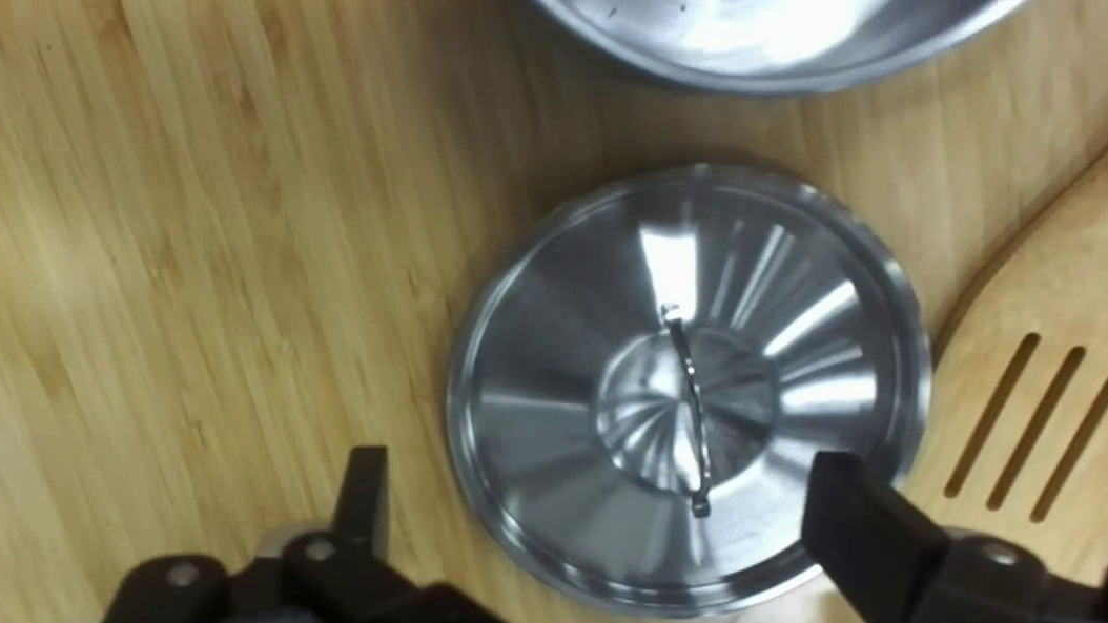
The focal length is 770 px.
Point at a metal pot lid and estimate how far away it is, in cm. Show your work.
Pixel: (704, 295)
Edge pixels: (525, 566), (847, 213)
Apparent span = sqrt((847 - 525)^2 + (566 - 213)^2) = 478 px
Actual span: about 12.2 cm
Distance = focal length * actual span / apparent span = 770 * 12.2 / 478 = 19.7 cm
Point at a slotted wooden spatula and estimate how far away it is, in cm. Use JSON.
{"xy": [1022, 474], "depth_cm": 19.8}
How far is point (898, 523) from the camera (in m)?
0.128
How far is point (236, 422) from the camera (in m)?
0.214
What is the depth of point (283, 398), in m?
0.211
